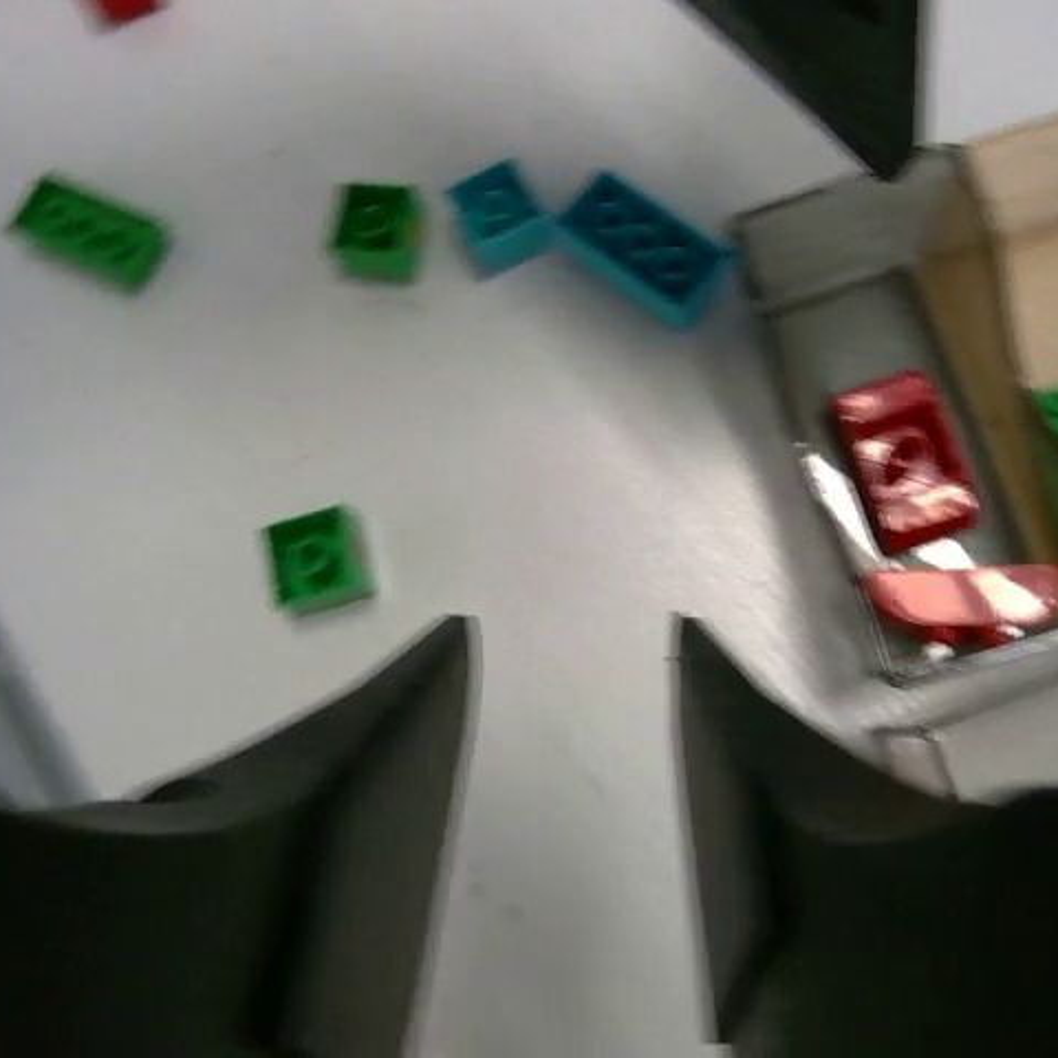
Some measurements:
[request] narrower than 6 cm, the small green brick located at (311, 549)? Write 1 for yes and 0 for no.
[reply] 1
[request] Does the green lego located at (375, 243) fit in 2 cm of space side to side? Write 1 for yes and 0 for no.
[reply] 0
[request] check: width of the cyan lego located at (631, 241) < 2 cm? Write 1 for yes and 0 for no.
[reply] 0
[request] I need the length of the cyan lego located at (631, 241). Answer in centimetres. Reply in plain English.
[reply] Around 6.8 cm, longest side.
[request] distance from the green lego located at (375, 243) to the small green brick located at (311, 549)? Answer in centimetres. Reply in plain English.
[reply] approx 12.6 cm
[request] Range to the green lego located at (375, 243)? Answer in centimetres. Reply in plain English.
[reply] Depth: 34.4 cm.
